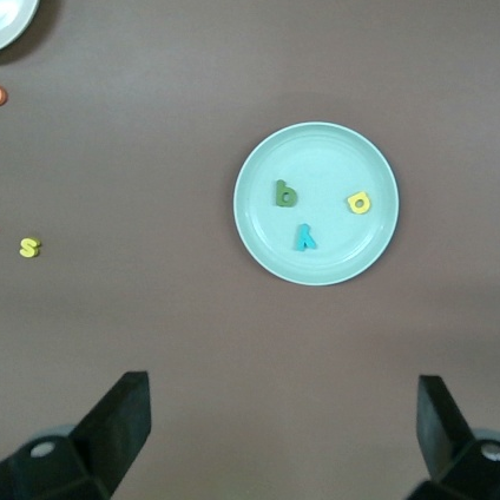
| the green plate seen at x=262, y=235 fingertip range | 41.3 centimetres |
